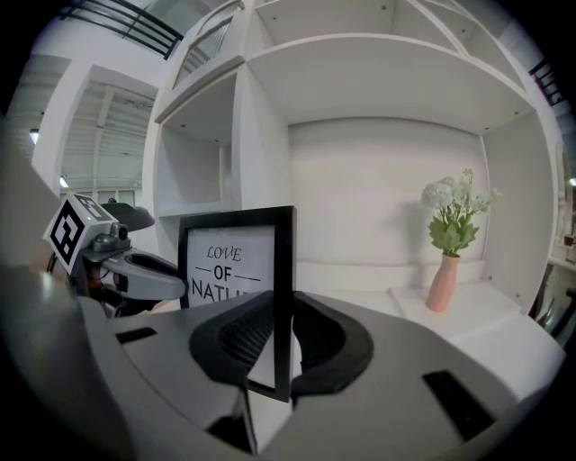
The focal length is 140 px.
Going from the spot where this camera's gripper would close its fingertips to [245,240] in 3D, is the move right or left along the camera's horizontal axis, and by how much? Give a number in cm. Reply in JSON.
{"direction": "left", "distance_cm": 3.3}

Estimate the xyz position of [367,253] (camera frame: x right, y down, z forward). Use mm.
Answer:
(232, 73, 351)

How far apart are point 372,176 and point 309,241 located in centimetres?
25.5

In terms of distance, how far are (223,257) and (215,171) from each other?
415 millimetres

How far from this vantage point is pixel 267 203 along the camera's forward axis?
0.24 metres

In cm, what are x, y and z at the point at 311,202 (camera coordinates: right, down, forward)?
(7.3, -7.3, 38.1)

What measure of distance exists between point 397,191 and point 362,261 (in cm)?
21.9

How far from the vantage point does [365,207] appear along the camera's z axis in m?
0.34

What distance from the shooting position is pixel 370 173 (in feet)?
1.05

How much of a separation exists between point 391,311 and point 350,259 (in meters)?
0.17

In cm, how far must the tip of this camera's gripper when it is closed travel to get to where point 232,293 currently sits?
5.6

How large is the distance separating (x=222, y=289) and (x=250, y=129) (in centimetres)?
21.9

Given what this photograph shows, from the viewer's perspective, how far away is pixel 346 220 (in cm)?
35.8

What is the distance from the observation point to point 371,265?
0.35m

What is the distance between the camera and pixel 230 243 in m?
0.13

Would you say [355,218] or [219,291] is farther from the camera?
[355,218]

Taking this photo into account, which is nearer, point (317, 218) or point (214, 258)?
point (214, 258)

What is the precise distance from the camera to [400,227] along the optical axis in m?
0.31

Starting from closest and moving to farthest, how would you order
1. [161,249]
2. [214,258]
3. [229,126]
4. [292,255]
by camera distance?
[292,255]
[214,258]
[161,249]
[229,126]

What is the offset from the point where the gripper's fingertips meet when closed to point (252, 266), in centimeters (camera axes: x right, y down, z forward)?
(-2.5, -1.5, 1.9)

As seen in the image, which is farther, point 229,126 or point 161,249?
point 229,126

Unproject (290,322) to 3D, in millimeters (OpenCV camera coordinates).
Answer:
(4, 83, 105)

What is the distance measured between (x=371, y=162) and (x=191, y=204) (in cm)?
51.9

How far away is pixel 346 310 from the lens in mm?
74

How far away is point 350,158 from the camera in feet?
1.08

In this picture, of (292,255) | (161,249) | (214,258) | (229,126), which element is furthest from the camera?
(229,126)

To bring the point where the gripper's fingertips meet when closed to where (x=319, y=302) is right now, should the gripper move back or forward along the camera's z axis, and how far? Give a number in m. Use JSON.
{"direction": "back", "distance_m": 0.019}
